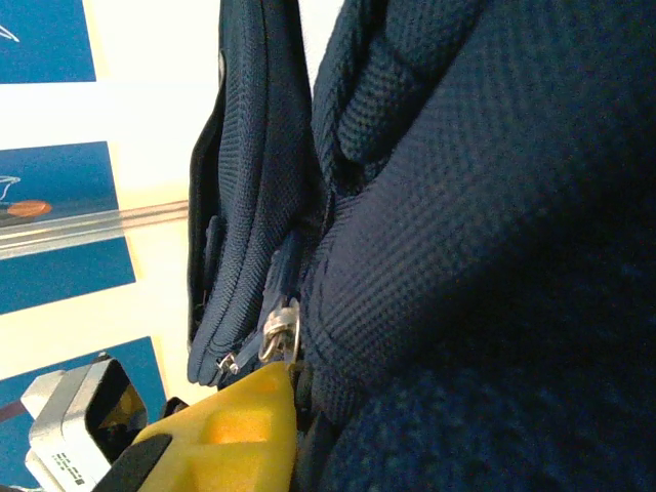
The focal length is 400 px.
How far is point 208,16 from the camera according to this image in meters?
0.415

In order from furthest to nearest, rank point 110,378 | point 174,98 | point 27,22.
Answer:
point 174,98 > point 27,22 > point 110,378

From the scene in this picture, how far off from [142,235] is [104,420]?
0.704 metres

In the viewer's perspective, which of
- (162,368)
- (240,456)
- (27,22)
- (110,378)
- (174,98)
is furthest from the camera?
(162,368)

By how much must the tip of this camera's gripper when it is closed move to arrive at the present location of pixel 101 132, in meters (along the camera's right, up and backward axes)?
(-0.305, 0.187, -0.447)

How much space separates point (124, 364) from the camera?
733 millimetres

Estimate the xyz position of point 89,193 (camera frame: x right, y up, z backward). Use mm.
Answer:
(-407, 91, -688)

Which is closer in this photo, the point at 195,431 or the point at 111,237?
the point at 195,431

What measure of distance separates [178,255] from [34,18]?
52.1 centimetres

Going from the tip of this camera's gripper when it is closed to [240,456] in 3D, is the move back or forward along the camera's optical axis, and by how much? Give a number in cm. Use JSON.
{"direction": "back", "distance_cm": 3.5}

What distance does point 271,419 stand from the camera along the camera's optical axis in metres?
0.068

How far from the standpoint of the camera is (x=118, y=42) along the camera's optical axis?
0.411m

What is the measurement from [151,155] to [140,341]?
353 millimetres

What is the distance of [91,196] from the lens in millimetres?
698

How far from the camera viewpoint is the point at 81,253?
0.760 m

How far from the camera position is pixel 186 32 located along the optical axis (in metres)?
0.426

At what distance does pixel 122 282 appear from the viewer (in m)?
0.773

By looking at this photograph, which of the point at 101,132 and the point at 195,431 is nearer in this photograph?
the point at 195,431

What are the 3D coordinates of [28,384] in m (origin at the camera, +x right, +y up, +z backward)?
(-0.501, -0.233, -0.670)

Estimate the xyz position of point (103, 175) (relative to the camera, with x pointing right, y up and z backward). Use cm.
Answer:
(-36.1, 11.4, -64.8)

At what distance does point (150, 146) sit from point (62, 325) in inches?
14.69

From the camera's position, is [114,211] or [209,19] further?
[114,211]

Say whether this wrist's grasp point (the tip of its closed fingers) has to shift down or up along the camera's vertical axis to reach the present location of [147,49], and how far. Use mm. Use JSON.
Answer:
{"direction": "up", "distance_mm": 247}

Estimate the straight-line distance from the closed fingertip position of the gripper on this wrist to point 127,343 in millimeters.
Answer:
765

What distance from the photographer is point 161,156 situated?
0.649 meters

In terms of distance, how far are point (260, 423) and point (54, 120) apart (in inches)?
22.18

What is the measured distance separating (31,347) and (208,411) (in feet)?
2.620
